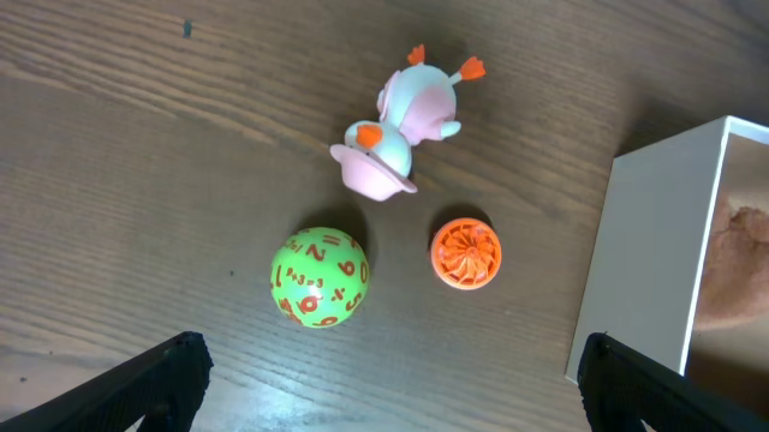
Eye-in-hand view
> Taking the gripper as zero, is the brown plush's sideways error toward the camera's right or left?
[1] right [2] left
1
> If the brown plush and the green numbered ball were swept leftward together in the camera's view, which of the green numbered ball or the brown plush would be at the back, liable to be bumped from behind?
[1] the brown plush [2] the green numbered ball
1
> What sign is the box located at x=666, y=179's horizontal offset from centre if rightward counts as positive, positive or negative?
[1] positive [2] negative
1
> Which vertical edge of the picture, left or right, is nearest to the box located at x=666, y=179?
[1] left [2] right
2
